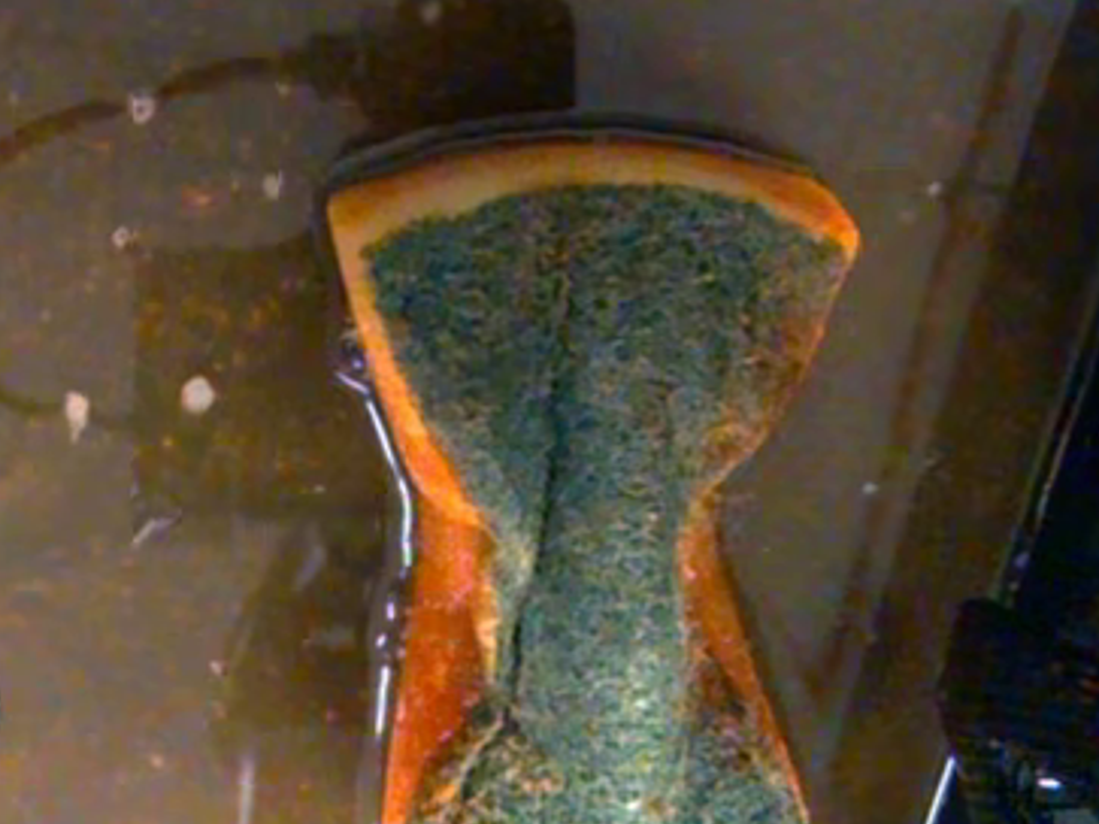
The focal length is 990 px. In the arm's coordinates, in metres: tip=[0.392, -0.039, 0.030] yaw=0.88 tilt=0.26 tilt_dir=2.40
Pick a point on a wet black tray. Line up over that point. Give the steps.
Wet black tray: pixel (110, 128)
Going straight down, the gripper lands at: (465, 642)
Offset right in the picture ≈ -0.043 m
Offset up in the picture ≈ 0.050 m
Picture right, in the arm's axes = (cos(yaw), sin(yaw)) = (cos(0.88), sin(0.88)) = (0.637, 0.771)
Picture up, in the arm's axes = (-sin(yaw), cos(yaw)) = (-0.771, 0.637)
Move = offset right × picture right + offset up × picture up = -0.043 × (0.637, 0.771) + 0.050 × (-0.771, 0.637) = (-0.066, -0.001) m
Target = tip + move = (0.392, -0.039) + (-0.066, -0.001) = (0.326, -0.040) m
Distance to move = √((-0.066)² + (-0.001)²) = 0.066 m
Lined up before the move (within 0.02 m)? 0.066 ≥ 0.02, so no
